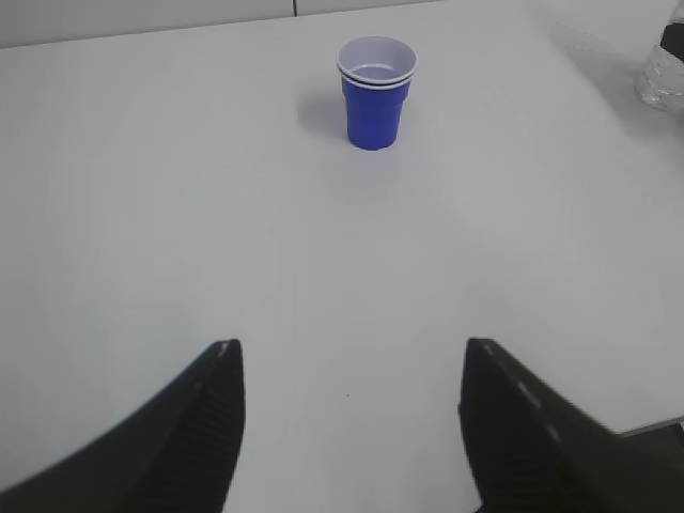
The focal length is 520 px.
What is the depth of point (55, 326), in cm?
39.7
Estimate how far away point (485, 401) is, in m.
0.104
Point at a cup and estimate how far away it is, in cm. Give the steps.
Location: (376, 64)
Endpoints: (377, 36), (377, 149)
Span in pixels = 149 - 36 = 113 px
Physical span ≈ 10.5 cm
Distance = focal length × physical span / span in pixels = 520 × 10.5 / 113 = 48.3 cm
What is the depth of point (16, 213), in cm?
46.6
